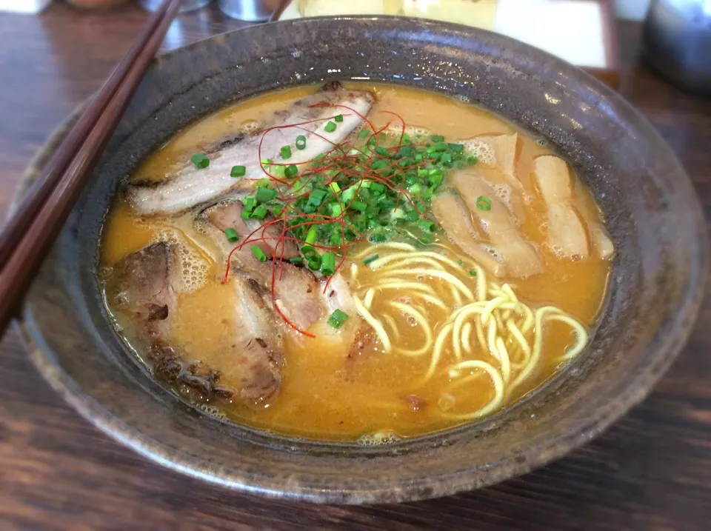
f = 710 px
**Depth reading at the sliced chashu pork located at (256, 150)? No need to be exact. Write numbers in words.**
Two hundred forty-four millimetres.

**Actual length of the sliced chashu pork located at (256, 150), please. No need to be exact. Write numbers in words.**
Ninety millimetres.

